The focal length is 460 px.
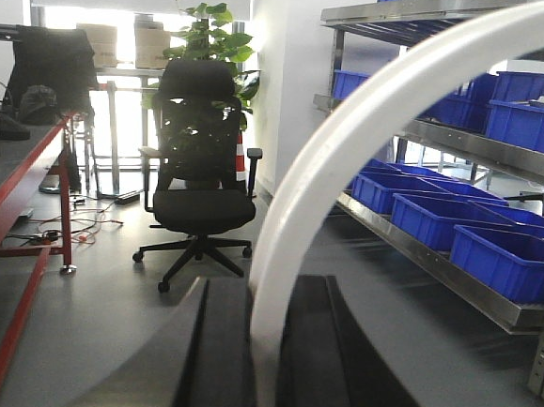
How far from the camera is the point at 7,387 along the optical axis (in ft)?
5.306

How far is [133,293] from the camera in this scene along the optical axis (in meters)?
2.239

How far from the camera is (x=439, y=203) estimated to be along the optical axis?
2472 millimetres

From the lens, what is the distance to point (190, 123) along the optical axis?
8.209 ft

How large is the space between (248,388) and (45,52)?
2641 mm

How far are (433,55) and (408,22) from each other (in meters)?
2.502

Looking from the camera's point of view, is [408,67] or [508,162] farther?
[508,162]

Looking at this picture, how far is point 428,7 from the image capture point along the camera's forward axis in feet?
6.511

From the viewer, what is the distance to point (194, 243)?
95.17 inches

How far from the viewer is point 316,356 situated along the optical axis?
0.083 metres

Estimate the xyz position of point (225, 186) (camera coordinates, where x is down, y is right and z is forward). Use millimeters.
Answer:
(-97, -257, 2607)

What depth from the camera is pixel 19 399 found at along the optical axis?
1.572 metres

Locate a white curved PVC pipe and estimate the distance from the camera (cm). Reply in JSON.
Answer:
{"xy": [343, 150], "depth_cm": 8.4}

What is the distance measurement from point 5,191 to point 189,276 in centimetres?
128.3

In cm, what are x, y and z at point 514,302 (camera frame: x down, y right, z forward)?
(34.0, 83.6, 168.8)

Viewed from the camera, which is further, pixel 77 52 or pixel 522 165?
pixel 77 52

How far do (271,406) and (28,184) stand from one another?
1544 millimetres

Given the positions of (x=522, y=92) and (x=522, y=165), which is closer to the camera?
(x=522, y=165)
